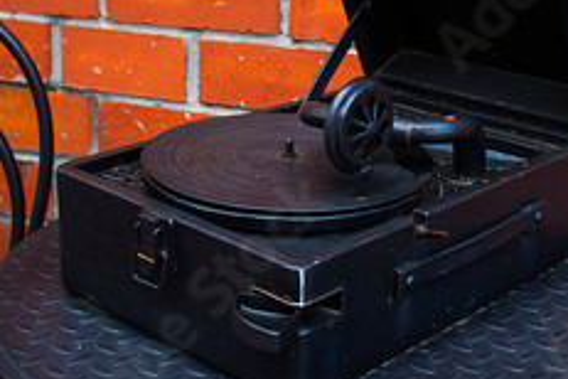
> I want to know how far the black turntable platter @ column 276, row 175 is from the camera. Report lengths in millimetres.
Around 1088 millimetres
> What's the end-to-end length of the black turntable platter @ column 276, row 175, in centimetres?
Around 20.0 centimetres
